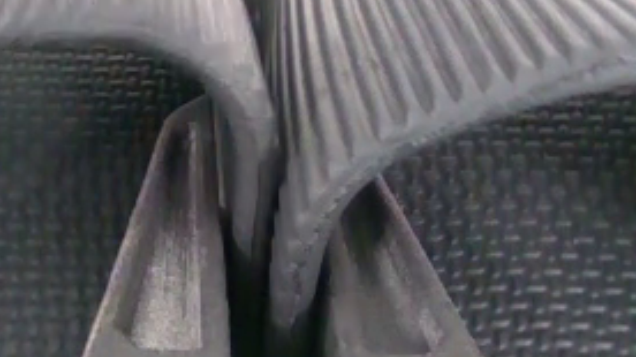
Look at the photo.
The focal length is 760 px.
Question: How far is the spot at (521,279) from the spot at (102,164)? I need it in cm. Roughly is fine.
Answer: 6

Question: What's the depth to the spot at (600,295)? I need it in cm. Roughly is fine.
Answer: 12

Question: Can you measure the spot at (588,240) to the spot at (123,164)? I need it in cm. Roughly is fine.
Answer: 7

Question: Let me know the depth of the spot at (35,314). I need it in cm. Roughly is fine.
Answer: 10

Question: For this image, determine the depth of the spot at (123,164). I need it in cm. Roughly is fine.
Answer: 11

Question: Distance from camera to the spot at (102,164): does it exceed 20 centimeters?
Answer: Nope

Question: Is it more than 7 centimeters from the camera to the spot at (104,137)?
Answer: Yep

